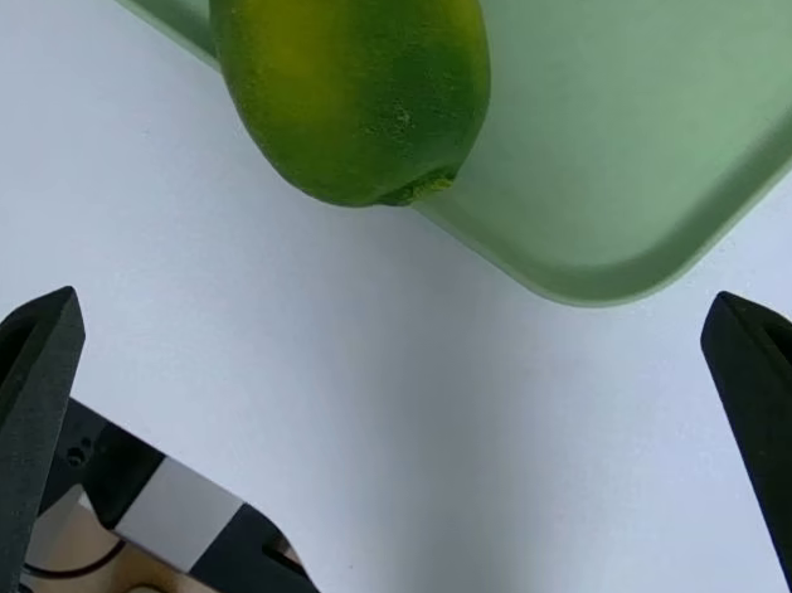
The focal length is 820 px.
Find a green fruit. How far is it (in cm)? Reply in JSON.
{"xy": [348, 27], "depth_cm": 17.8}
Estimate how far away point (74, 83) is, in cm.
25.4
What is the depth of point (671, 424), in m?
0.284
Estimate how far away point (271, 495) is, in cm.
32.5
